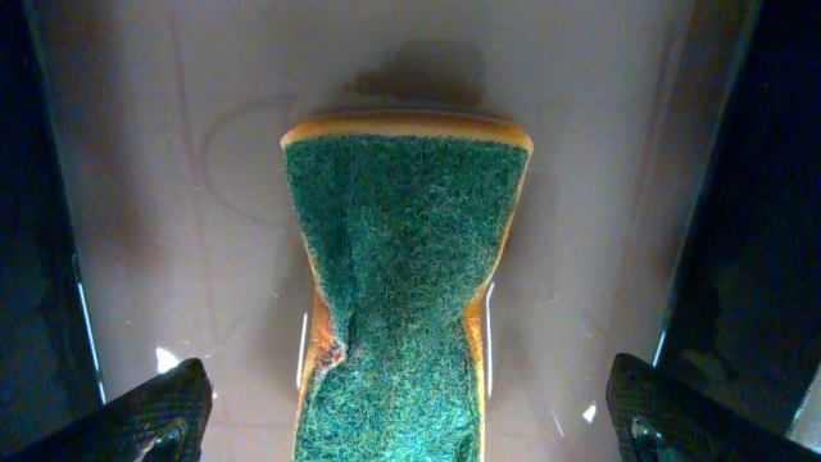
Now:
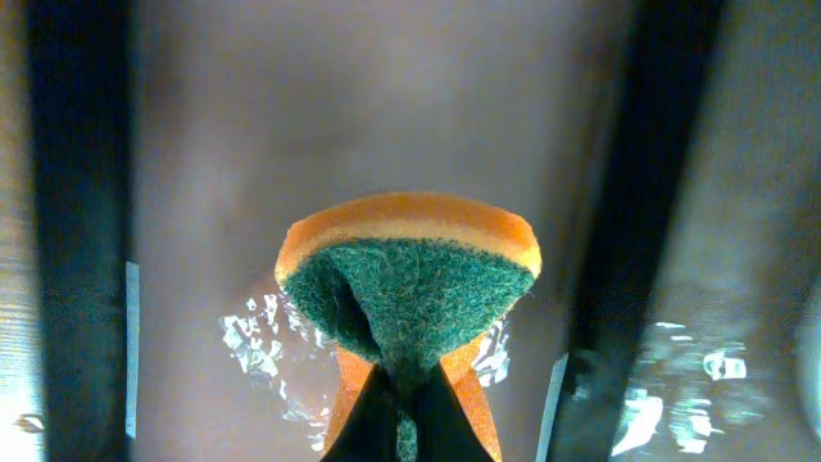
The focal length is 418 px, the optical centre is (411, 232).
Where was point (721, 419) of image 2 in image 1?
out of view
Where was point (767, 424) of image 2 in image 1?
out of view
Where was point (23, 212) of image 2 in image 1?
out of view
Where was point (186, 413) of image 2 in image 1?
hidden
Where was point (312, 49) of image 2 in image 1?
out of view
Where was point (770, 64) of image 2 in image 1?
out of view
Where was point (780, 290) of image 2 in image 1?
out of view
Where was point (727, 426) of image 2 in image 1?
out of view
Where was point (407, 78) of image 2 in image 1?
out of view
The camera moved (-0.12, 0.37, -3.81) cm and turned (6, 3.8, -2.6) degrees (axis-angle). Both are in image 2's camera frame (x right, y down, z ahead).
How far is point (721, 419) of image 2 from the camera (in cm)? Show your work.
Same point in image 1: out of view, so can't triangulate
Depth by eye ≈ 17.3 cm
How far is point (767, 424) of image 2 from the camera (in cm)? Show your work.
Same point in image 1: out of view, so can't triangulate
Depth by eye ≈ 17.4 cm
